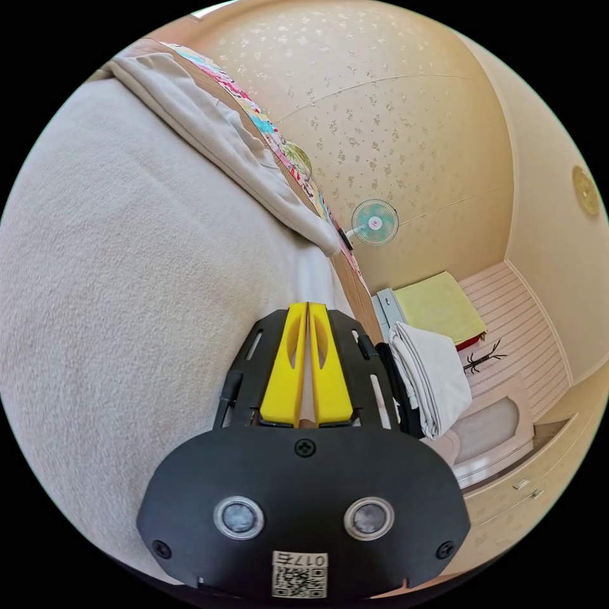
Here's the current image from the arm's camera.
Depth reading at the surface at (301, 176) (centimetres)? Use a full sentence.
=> Seen from the camera, the surface at (301, 176) lies at a depth of 83.0 cm.
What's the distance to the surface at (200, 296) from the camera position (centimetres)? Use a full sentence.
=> The z-distance from the camera to the surface at (200, 296) is 8.3 cm.
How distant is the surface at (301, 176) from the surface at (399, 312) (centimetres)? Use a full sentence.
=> A string stretched from the surface at (399, 312) to the surface at (301, 176) would measure 180.8 cm.
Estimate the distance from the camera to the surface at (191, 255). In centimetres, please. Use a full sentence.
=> The range from the camera to the surface at (191, 255) is 8.4 cm.
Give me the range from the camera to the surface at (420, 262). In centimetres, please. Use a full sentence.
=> The distance between the lens and the surface at (420, 262) is 183.8 cm.
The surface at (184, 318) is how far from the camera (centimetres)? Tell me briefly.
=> The surface at (184, 318) sits 7.1 cm from the camera.
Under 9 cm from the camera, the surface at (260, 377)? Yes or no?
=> yes
